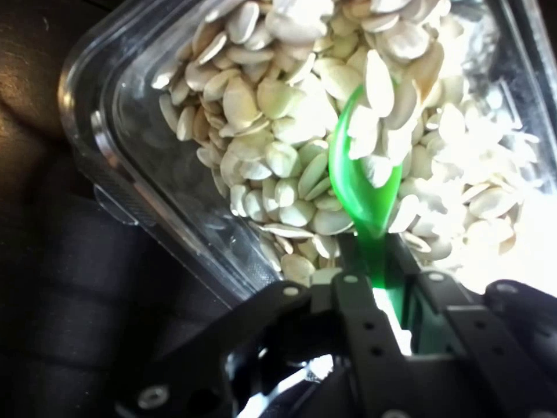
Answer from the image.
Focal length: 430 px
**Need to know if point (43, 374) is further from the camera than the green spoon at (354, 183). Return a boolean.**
True

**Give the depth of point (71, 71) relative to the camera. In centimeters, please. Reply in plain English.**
Point (71, 71) lies at roughly 12.0 cm from the camera.

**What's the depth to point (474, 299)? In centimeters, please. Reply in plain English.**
The distance from the camera to point (474, 299) is 11.9 cm.

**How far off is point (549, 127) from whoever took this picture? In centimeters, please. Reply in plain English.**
Point (549, 127) lies at roughly 15.1 cm from the camera.

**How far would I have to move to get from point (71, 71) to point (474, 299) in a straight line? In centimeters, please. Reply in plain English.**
The distance of point (71, 71) from point (474, 299) is about 12.9 cm.

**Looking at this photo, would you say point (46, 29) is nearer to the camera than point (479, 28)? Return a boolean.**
False

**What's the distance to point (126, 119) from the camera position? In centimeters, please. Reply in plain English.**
From the viewpoint of this photo, point (126, 119) is 14.1 cm away.

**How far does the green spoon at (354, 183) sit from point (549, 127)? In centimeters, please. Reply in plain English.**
Taking depth into account, point (549, 127) and the green spoon at (354, 183) are 7.4 cm apart.

